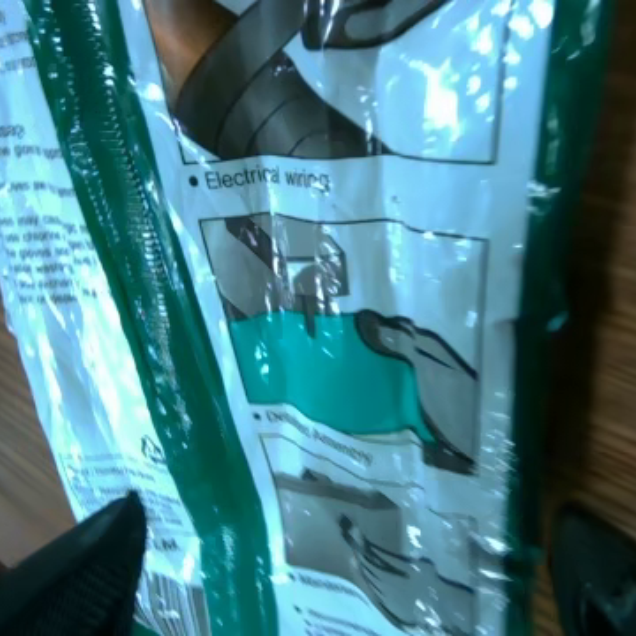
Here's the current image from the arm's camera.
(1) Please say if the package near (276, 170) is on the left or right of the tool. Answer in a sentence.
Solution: In the photo, the package near (276, 170) is found to the left of the gripper.
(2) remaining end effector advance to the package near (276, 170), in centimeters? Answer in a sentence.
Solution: Counting only the direction the gripper points, the package near (276, 170) is ahead of the jaw tips by 1.1 centimetres.
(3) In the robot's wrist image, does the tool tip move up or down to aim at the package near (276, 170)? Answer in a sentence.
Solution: To line up on the package near (276, 170), the camera view shows the gripper should go up.
